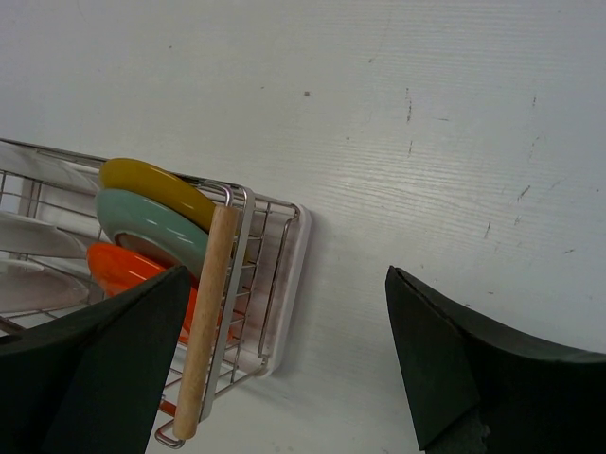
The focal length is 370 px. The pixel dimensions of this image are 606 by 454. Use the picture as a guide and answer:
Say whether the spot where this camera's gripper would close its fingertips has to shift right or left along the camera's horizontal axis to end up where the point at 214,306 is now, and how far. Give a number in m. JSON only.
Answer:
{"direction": "left", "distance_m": 0.047}

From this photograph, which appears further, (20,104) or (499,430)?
(20,104)

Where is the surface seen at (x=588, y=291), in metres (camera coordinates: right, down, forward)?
(0.232, 0.048, 0.299)

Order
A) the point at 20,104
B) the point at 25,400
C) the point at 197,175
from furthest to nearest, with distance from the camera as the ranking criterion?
the point at 20,104 > the point at 197,175 > the point at 25,400

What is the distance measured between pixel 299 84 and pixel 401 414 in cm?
35.1

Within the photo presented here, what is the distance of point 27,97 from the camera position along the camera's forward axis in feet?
1.873

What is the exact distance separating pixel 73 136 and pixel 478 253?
1.806ft

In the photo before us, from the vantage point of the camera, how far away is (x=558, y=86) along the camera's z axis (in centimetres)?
31.3

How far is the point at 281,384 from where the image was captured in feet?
1.291

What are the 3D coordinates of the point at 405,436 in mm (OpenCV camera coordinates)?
(96, 192, 346)

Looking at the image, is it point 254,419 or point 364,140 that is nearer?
point 364,140

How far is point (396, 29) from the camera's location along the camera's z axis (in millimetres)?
365

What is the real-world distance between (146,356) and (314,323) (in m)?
0.288

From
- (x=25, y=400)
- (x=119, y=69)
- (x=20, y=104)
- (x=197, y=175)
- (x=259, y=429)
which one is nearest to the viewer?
(x=25, y=400)

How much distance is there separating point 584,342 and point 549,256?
0.073m

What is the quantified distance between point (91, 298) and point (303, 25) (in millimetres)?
429

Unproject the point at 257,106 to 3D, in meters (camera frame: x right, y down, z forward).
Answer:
(-0.053, -0.143, 0.420)

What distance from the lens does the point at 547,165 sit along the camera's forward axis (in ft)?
1.028

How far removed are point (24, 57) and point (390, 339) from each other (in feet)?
2.244

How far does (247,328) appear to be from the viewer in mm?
387

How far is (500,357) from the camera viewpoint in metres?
0.065

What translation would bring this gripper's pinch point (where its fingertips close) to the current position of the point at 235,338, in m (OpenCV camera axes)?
(-0.058, 0.083, 0.198)

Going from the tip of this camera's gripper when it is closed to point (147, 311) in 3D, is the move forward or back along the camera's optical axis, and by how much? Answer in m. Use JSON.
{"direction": "back", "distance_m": 0.042}

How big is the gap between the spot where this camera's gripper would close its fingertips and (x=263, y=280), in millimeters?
238

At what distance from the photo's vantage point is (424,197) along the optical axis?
13.76 inches

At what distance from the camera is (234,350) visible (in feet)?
1.286
